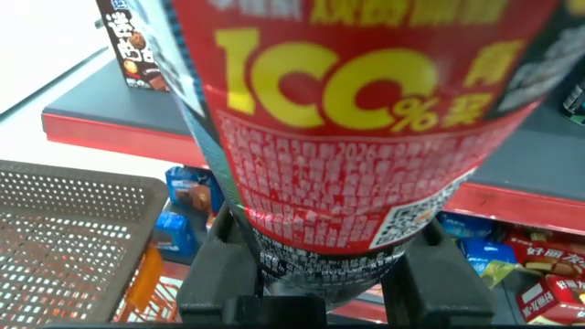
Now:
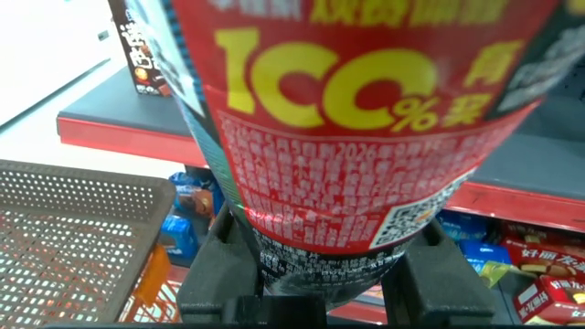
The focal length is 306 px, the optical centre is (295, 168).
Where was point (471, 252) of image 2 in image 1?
[474, 251]
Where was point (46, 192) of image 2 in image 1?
[33, 192]
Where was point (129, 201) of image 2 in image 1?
[120, 201]
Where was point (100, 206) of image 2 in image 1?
[89, 207]
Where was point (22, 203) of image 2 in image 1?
[9, 203]
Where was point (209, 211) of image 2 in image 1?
[207, 206]
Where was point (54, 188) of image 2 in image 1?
[42, 188]
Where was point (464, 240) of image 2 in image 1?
[468, 238]
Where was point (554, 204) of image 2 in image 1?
[567, 207]
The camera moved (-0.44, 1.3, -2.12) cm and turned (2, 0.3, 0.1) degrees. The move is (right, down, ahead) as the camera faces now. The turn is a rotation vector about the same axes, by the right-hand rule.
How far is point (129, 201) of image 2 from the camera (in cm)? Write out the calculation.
In image 1: (120, 201)
Lens distortion: small
Corrected for the turn = (120, 201) rotated by (-2, -0.3, -0.1) degrees = (117, 212)
Shift in x = 117 − 129 = -12 px
Pixels from centre = 117 − 295 = -178 px
Depth = (focal length × move right − pixels from centre × move ahead) / shift = (306 × (-0.44) − (-178) × (-2.12)) / (-12) = (-134.64 − 377.36) / (-12) = -512 / (-12) = 42.7 cm
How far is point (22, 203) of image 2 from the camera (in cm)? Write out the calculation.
In image 1: (9, 203)
Lens distortion: small
Corrected for the turn = (9, 203) rotated by (-2, -0.3, -0.1) degrees = (5, 215)
Shift in x = 5 − 22 = -17 px
Pixels from centre = 5 − 295 = -290 px
Depth = (focal length × move right − pixels from centre × move ahead) / shift = (306 × (-0.44) − (-290) × (-2.12)) / (-17) = (-134.64 − 614.8) / (-17) = -749.44 / (-17) = 44.1 cm
